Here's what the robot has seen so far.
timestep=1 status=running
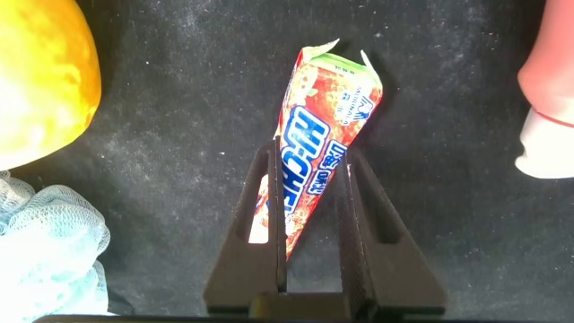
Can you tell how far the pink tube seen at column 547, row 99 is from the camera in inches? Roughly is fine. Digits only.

3

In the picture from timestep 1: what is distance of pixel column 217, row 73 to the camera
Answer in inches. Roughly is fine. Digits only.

4

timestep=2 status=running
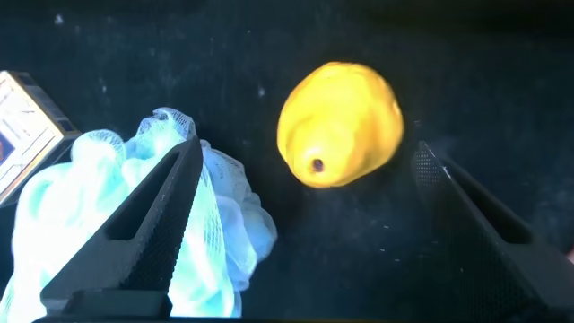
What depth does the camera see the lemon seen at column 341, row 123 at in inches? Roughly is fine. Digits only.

5

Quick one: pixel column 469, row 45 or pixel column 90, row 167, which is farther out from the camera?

pixel column 469, row 45

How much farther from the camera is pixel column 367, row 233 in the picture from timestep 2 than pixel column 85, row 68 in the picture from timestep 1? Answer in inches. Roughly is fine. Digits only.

4

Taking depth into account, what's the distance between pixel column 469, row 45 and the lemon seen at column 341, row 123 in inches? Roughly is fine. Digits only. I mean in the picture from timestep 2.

4

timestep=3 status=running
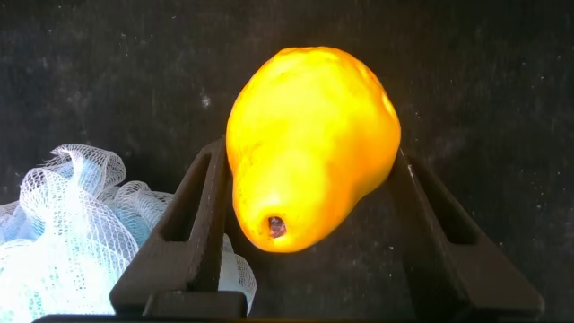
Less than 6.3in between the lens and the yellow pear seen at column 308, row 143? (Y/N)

Y.

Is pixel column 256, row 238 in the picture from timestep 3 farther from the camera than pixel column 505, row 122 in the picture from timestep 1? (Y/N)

N.

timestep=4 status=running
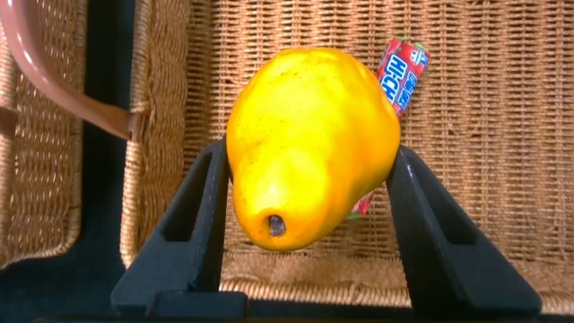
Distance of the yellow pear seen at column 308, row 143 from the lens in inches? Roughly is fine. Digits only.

3

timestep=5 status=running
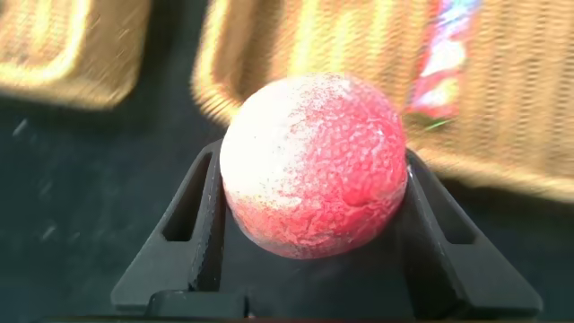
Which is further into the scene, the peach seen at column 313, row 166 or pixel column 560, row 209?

pixel column 560, row 209

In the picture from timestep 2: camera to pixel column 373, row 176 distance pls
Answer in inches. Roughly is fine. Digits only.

8

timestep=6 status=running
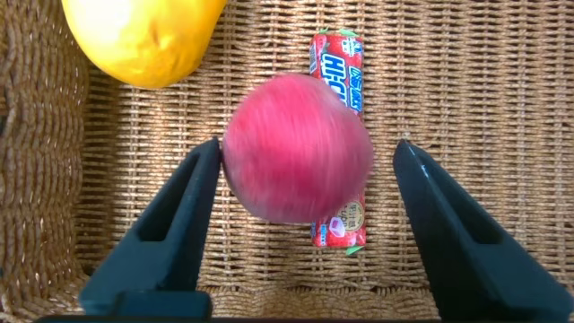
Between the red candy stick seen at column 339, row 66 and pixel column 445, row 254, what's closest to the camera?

pixel column 445, row 254

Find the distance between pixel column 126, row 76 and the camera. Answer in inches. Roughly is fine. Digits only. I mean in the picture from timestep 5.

9

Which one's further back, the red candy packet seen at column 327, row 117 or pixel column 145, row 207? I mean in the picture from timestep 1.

pixel column 145, row 207

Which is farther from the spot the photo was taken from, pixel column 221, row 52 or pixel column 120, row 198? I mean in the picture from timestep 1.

pixel column 120, row 198

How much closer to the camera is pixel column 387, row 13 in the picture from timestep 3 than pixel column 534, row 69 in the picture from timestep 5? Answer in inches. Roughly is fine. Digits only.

4

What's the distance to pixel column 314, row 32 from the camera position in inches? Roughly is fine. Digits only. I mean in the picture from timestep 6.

8

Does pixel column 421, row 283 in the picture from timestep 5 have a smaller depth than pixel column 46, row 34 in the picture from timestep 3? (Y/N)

Y.

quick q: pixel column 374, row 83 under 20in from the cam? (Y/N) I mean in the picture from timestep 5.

Y.

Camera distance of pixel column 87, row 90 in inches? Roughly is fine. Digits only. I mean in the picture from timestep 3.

6

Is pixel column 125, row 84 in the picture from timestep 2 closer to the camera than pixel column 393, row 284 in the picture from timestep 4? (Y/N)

N.

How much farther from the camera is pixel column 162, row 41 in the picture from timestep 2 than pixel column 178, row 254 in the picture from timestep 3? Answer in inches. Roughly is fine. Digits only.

5

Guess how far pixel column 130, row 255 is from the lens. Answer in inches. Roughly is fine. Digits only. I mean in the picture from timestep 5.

9

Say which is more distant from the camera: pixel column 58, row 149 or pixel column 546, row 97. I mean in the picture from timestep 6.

pixel column 546, row 97

